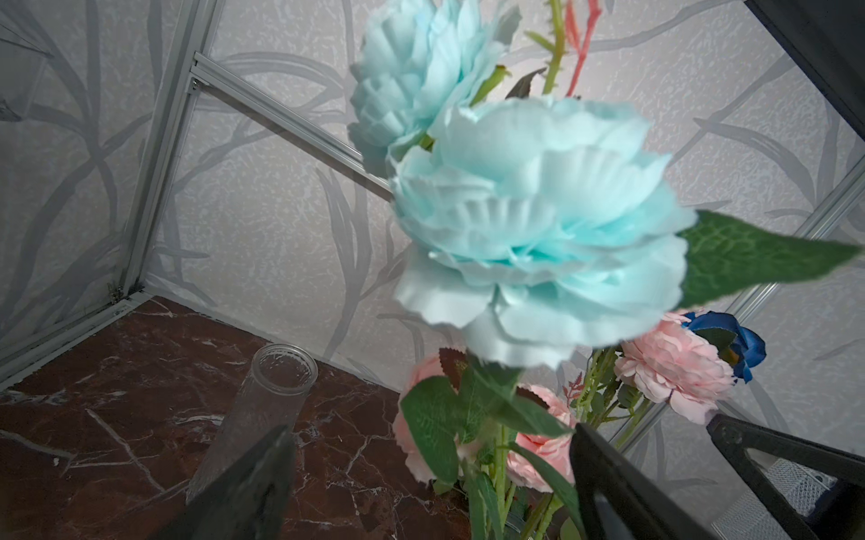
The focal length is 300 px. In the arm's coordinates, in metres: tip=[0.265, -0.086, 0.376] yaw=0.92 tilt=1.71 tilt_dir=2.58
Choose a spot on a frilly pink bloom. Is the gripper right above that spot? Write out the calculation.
Frilly pink bloom: pixel (671, 362)
Going straight down, the gripper lands: below the image
Offset right in the image: about 0.184 m
Offset up in the image: about 0.121 m
Image right, in the arm's axes = (cos(yaw), sin(yaw)) = (cos(0.92), sin(0.92)) = (0.606, 0.796)
Image up, in the arm's axes = (-sin(yaw), cos(yaw)) = (-0.796, 0.606)
Move = offset right * image right + offset up * image up = 0.184 * (0.606, 0.796) + 0.121 * (-0.796, 0.606) = (0.015, 0.220) m
New position = tip + move = (0.265, -0.086) + (0.015, 0.220) = (0.280, 0.134) m
Length of the move = sqrt(0.015^2 + 0.220^2) = 0.221 m
Lined up (within 0.02 m)? 0.221 >= 0.02, so no
